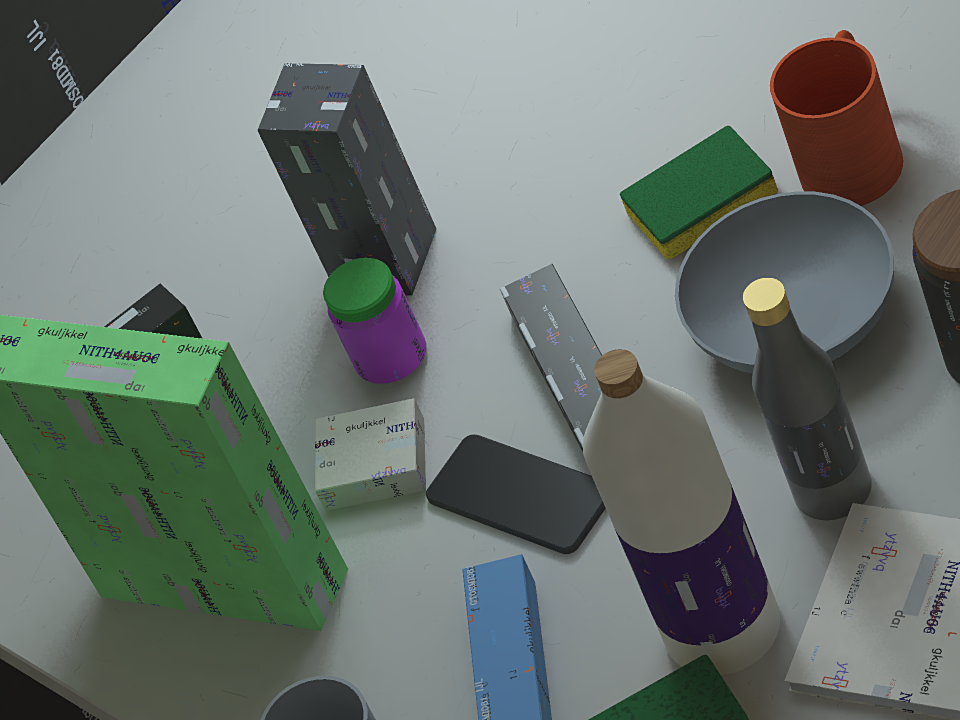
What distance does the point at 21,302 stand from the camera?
3241mm

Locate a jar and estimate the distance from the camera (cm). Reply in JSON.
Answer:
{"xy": [374, 320], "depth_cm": 300.8}

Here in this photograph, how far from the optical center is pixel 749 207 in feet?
9.873

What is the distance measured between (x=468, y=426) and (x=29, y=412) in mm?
380

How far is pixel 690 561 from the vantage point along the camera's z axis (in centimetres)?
269.4

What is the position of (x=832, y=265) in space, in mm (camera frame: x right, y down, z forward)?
(275, -74, 3004)

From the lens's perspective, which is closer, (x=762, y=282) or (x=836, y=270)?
(x=762, y=282)

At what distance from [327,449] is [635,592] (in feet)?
0.955

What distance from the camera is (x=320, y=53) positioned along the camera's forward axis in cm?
332.8

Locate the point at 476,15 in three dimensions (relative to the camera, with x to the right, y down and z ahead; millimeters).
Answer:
(-3, -296, 3303)

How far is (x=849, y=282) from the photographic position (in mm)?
2990

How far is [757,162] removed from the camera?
10.065ft

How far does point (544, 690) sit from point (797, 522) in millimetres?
230

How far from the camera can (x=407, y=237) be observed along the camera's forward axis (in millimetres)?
3104

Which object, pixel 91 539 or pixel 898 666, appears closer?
pixel 898 666

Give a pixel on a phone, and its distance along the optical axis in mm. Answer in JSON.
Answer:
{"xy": [518, 494], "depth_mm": 2948}

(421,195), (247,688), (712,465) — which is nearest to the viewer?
(712,465)

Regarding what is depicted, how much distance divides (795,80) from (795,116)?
69mm

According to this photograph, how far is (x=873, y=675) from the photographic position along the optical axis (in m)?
2.744
